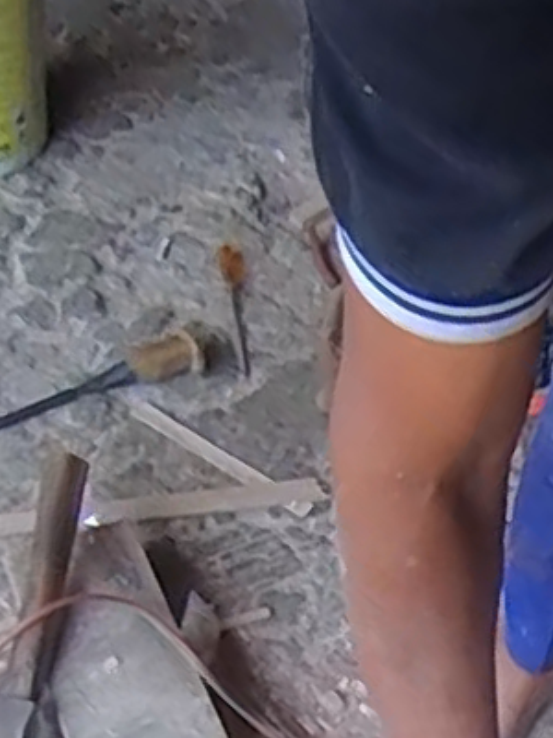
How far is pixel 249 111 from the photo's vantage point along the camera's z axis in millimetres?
1629

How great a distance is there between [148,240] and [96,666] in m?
0.67

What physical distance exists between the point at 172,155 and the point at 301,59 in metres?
0.29

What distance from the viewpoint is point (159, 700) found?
84.9 cm

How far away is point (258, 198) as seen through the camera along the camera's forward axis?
1.47 metres

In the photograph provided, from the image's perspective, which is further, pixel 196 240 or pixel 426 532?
pixel 196 240

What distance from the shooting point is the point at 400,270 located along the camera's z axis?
33.1 cm

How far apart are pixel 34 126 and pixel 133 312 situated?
0.38 meters

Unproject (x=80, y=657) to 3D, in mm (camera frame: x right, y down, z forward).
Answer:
(-164, 242, 874)

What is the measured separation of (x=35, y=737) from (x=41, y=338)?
21.06 inches

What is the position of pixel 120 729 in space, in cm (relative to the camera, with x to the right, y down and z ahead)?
(-12.6, 29.1, 83.1)

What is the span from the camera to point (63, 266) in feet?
4.39

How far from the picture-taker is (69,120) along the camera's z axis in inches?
61.92

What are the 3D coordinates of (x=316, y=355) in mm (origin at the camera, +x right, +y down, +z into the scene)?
(47, -13, 1232)

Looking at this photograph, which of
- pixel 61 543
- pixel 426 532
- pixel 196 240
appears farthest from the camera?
pixel 196 240

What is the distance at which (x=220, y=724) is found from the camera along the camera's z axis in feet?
2.78

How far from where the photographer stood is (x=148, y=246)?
1.39 meters

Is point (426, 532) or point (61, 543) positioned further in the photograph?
point (61, 543)

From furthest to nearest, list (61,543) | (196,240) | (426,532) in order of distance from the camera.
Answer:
(196,240)
(61,543)
(426,532)

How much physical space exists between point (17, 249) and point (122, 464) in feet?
1.25

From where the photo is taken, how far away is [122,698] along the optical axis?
33.54 inches

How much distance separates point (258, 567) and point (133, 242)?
21.35 inches
